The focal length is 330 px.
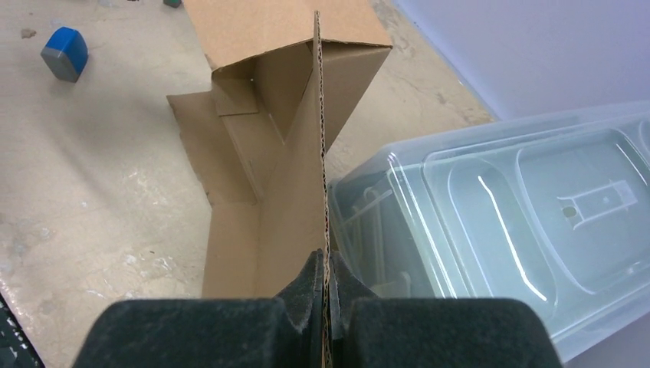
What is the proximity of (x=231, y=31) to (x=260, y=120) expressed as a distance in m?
0.277

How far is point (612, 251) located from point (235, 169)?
39.7 cm

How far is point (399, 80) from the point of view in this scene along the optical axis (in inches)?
22.64

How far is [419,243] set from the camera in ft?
0.775

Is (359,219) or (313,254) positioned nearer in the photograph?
(313,254)

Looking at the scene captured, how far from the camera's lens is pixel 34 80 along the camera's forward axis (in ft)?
1.296

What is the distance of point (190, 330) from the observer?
0.107 feet

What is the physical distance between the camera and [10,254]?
0.330 metres

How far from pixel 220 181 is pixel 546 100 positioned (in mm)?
547

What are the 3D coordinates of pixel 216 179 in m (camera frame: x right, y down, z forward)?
(-0.144, -0.012, 0.416)

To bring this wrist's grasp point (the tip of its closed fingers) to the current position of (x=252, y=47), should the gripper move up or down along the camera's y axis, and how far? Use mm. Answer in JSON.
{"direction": "up", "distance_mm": 102}

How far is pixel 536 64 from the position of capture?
54.6 centimetres

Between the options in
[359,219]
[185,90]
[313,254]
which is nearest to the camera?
[313,254]

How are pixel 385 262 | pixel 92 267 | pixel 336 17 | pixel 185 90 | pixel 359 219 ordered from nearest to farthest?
pixel 336 17
pixel 385 262
pixel 359 219
pixel 92 267
pixel 185 90

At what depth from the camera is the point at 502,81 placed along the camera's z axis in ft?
1.974

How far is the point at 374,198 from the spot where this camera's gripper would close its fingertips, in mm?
133

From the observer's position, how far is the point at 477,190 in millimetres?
254

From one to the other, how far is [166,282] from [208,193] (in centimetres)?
11.1

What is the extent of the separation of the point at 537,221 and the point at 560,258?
33 mm

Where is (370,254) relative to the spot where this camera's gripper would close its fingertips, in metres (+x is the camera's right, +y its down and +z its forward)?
(0.037, 0.032, 0.148)

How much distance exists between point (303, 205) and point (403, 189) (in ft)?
0.322

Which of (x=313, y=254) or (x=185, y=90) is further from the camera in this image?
(x=185, y=90)

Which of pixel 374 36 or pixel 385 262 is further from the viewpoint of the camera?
pixel 385 262

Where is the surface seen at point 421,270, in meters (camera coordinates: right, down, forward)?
(0.065, 0.059, 0.238)

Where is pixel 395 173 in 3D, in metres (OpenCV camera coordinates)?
(0.048, -0.011, 0.250)

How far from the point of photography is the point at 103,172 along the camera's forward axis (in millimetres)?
382

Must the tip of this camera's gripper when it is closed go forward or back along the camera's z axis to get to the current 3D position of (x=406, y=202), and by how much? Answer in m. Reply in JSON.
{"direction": "forward", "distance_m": 0.095}
